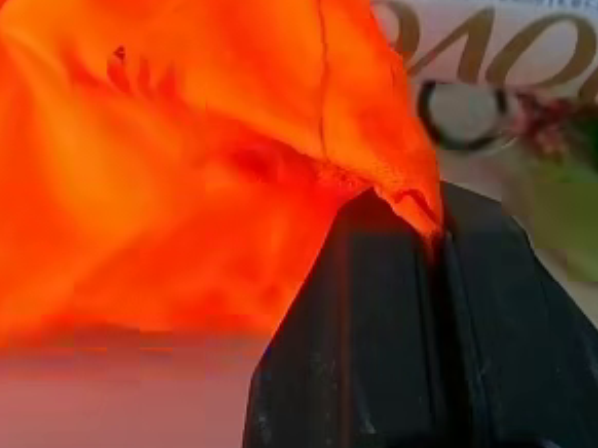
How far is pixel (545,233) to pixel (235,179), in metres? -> 0.09 m
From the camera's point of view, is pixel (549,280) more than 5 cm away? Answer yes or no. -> yes
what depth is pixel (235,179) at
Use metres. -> 0.12 m
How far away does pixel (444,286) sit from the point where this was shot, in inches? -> 3 in
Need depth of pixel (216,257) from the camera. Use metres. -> 0.13 m
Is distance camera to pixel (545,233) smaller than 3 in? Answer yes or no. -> no
